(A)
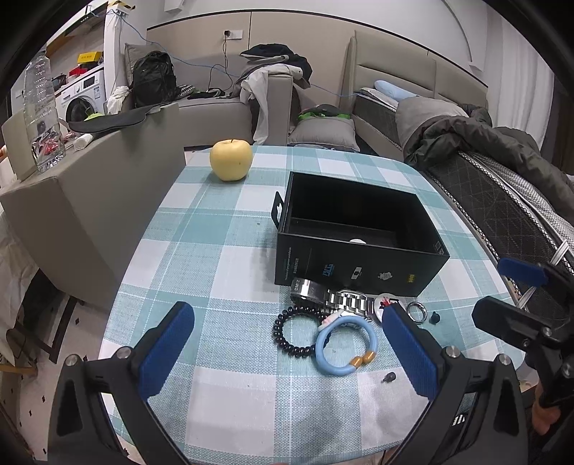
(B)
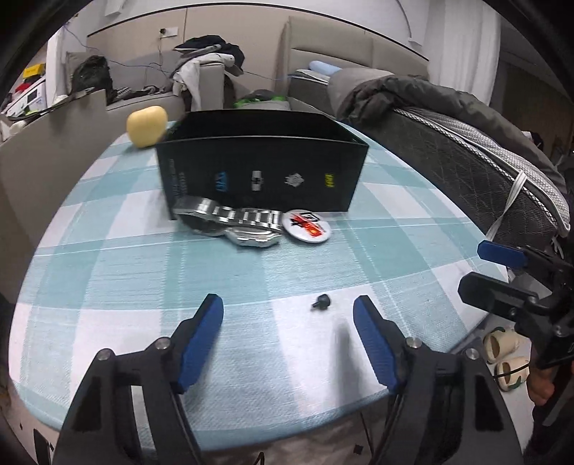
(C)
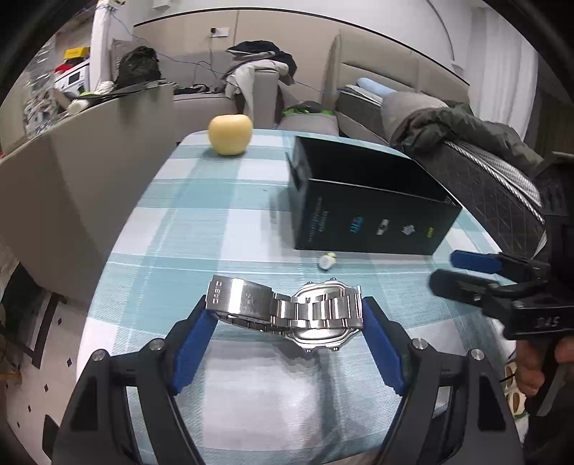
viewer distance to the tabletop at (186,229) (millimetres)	205
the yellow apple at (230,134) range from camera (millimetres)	305
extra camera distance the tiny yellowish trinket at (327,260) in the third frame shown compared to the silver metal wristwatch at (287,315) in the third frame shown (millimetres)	80
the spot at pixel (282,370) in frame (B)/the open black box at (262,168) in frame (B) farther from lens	open black box at (262,168) in frame (B)
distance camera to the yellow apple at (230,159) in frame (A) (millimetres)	327
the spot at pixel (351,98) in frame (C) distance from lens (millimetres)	1316
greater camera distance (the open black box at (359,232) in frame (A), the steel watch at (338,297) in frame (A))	open black box
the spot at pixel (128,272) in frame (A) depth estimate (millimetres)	216
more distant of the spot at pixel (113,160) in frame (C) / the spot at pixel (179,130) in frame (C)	spot at pixel (179,130) in frame (C)
